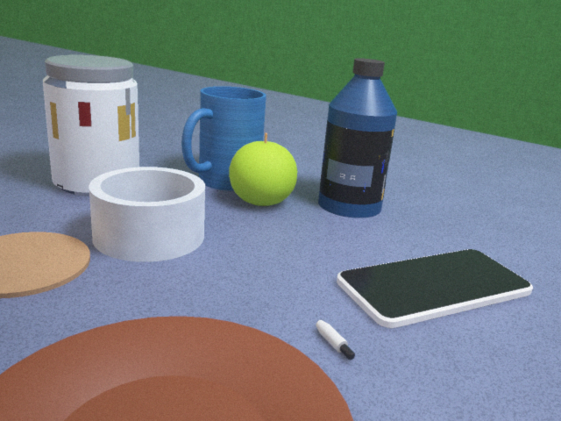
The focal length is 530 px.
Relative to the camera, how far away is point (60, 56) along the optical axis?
1.753 ft

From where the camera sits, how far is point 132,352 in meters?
0.308

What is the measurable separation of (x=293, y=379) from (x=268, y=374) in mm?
15

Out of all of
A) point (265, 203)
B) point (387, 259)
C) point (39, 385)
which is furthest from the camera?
point (265, 203)

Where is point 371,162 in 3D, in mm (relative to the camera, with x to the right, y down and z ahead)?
(90, -47, 520)

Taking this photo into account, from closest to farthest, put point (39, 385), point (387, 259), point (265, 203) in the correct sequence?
point (39, 385) → point (387, 259) → point (265, 203)

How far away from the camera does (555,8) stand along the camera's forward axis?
2.482 m

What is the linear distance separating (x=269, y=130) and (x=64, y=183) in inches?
15.05

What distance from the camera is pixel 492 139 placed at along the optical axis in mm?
915

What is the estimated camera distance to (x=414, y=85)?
9.099ft

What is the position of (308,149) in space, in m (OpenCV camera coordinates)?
(0.040, -0.088, 0.762)

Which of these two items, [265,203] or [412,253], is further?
[265,203]

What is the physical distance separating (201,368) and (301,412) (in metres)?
0.066

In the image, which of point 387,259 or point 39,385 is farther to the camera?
point 387,259

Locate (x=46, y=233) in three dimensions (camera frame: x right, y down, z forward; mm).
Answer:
(-195, 19, 451)

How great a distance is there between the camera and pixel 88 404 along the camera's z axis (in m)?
0.278

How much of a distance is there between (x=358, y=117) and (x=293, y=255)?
0.150 meters

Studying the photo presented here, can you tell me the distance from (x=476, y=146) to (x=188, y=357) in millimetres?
700

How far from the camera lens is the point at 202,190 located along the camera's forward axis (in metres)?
0.447

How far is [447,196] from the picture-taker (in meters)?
0.626

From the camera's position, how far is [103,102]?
1.658 ft

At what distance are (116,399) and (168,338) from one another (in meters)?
0.047
